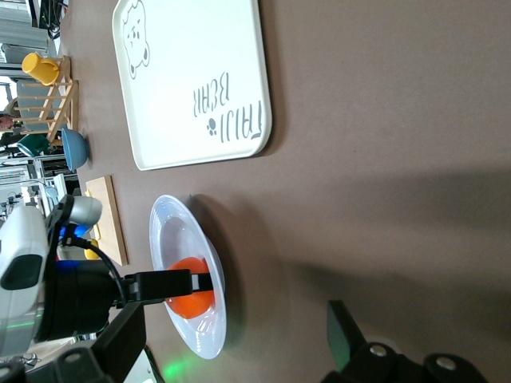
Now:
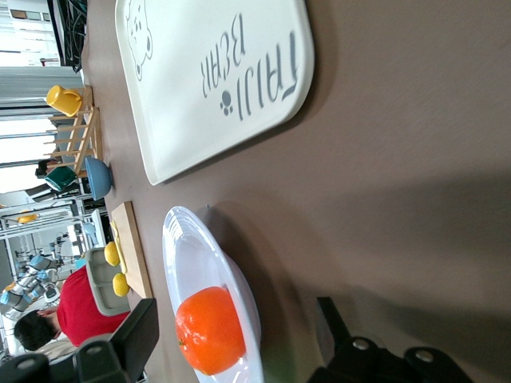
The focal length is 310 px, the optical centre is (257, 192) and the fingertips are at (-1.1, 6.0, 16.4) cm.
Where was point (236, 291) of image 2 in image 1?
[211, 261]
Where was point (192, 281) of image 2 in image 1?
[172, 252]
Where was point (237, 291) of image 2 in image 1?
[212, 261]
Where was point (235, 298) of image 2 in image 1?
[210, 265]
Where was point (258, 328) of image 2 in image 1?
[224, 287]
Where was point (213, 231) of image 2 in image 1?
[195, 217]
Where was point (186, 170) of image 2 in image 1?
[174, 166]
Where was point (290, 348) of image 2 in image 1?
[244, 299]
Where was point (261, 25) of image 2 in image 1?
[241, 87]
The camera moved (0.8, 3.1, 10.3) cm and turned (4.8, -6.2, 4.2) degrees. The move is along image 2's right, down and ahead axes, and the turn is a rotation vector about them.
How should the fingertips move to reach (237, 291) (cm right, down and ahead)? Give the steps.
Match in image 1: (212, 261)
Lens distortion: small
Without the rotation = (212, 261) rotated by (-4.8, 6.2, -4.2) degrees = (251, 290)
Parallax in x = 251 - 237 = 14 px
Pixels from centre = 251 - 257 = -6 px
Depth = (focal length * move right - pixels from centre * move ahead) / parallax = (310 * 0.8 - (-6) * 10.3) / 14 = (248 - (-61.8)) / 14 = 309.8 / 14 = 22.1 cm
Right of the camera = (x - centre x) * depth / focal length = (237 - 257) * 22.1 / 310 = -1.4 cm
Down from the camera = (y - centre y) * depth / focal length = (291 - 192) * 22.1 / 310 = 7.1 cm
From the fingertips = (right, down, depth) - fingertips = (-1.4, 7.1, 22.1) - (-1.1, 6.0, 16.4) = (-0.3, 1.1, 5.7) cm
Is that point where the fingertips would close? no
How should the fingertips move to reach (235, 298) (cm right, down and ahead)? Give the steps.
Match in image 1: (210, 265)
Lens distortion: small
Without the rotation = (210, 265) rotated by (-4.8, 6.2, -4.2) degrees = (250, 294)
Parallax in x = 250 - 235 = 15 px
Pixels from centre = 250 - 257 = -7 px
Depth = (focal length * move right - pixels from centre * move ahead) / parallax = (310 * 0.8 - (-7) * 10.3) / 15 = (248 - (-72.1)) / 15 = 320.1 / 15 = 21.3 cm
Right of the camera = (x - centre x) * depth / focal length = (235 - 257) * 21.3 / 310 = -1.5 cm
Down from the camera = (y - centre y) * depth / focal length = (298 - 192) * 21.3 / 310 = 7.3 cm
From the fingertips = (right, down, depth) - fingertips = (-1.5, 7.3, 21.3) - (-1.1, 6.0, 16.4) = (-0.4, 1.3, 4.9) cm
Is that point where the fingertips would close? no
